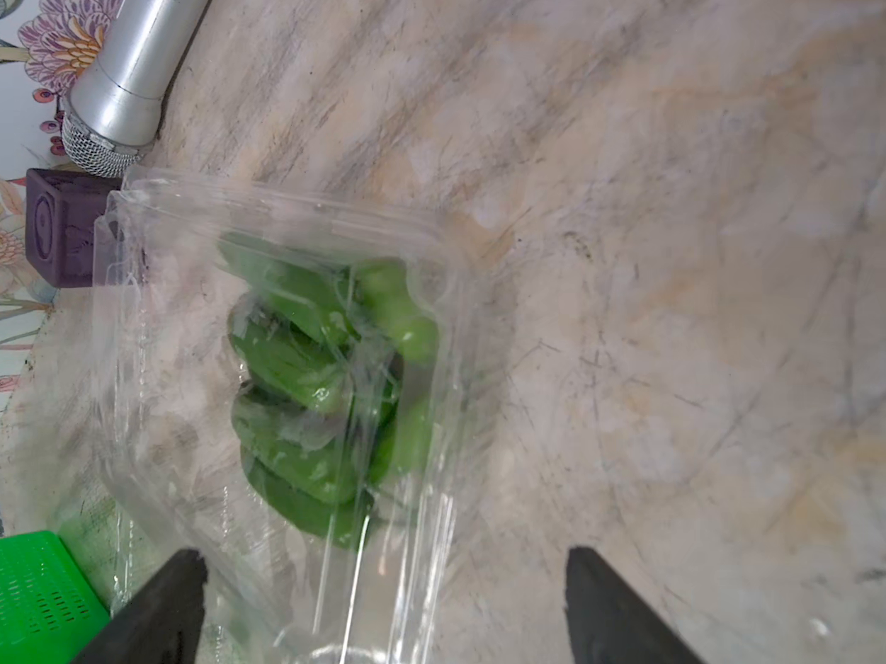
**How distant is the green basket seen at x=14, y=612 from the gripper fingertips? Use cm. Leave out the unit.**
43.9

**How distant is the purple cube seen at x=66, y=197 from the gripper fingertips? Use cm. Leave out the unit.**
27.5

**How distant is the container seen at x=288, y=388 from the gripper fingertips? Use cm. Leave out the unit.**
9.4

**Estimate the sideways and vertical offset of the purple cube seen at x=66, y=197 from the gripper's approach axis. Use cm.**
left by 18.2, up by 2.2

